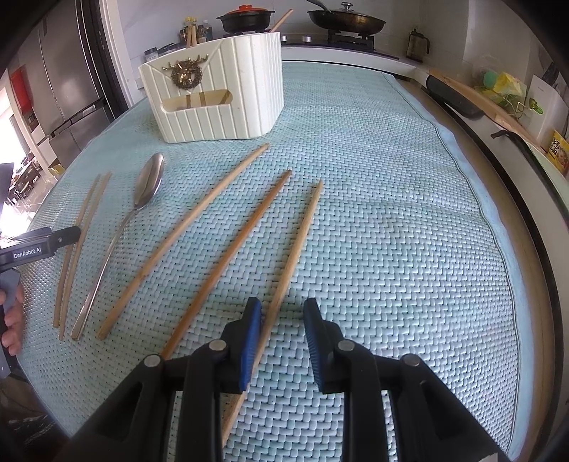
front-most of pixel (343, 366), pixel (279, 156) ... pixel (343, 366)
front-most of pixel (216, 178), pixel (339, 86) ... pixel (216, 178)
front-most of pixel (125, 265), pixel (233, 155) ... pixel (125, 265)
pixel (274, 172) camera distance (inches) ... 7.8
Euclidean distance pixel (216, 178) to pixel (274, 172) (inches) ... 2.3
